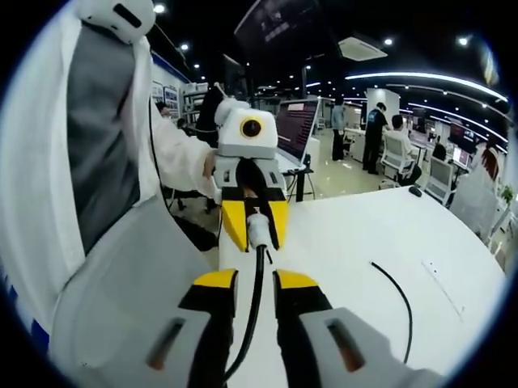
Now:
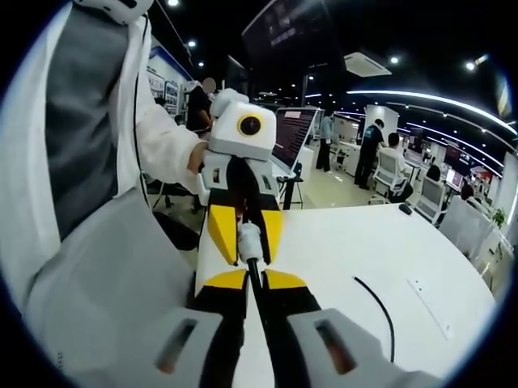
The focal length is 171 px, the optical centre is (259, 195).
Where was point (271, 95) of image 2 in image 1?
[270, 89]
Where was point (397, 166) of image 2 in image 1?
[404, 149]
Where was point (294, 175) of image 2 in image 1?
[304, 166]
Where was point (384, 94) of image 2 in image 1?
[382, 77]
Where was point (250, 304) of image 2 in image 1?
[272, 295]
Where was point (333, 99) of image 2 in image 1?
[333, 86]
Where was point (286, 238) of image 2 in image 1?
[302, 228]
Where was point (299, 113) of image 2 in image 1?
[302, 105]
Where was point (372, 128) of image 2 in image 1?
[375, 112]
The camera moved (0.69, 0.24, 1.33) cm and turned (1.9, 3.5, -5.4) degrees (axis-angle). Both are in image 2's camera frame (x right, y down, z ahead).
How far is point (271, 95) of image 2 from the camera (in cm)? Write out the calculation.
Same point in image 1: (270, 89)
Lens distortion: too large to triangulate
Depth ≈ 427.2 cm
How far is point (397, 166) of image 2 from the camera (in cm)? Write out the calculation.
Same point in image 1: (404, 149)
Lens distortion: too large to triangulate
Depth ≈ 195.9 cm
